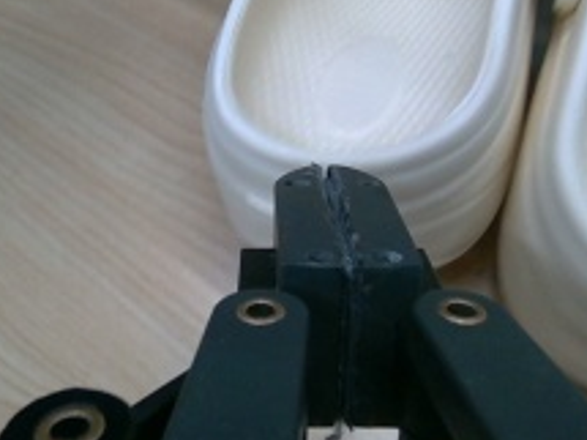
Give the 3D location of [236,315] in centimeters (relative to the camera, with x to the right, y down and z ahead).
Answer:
(-0.7, 1.1, 7.1)

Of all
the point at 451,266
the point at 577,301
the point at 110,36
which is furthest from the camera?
the point at 110,36

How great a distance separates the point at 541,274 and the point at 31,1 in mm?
281

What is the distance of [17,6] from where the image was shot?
30.1 centimetres

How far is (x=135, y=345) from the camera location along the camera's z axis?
7.44 inches

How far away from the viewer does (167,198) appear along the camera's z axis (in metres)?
0.217

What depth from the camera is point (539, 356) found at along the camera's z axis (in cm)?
6.6

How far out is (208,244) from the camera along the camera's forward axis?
0.203 m

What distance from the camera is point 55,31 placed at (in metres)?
0.283

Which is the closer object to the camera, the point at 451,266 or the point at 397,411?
the point at 397,411

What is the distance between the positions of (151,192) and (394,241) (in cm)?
15.4

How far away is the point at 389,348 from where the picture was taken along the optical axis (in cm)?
7.9

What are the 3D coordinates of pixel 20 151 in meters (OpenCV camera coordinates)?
(-0.115, -0.029, 0.244)

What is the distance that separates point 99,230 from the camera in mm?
215

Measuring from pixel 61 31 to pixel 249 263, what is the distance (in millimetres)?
239

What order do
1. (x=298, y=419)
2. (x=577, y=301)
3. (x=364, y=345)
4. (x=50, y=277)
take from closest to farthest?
1. (x=298, y=419)
2. (x=364, y=345)
3. (x=577, y=301)
4. (x=50, y=277)

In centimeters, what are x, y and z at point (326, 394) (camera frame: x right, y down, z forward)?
(0.4, 2.3, 8.1)

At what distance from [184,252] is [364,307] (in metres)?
0.134

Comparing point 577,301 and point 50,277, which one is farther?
point 50,277

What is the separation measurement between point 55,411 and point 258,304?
0.084 ft

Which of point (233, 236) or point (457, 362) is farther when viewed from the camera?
point (233, 236)

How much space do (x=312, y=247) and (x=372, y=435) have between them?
99 millimetres

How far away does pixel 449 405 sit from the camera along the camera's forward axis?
64mm
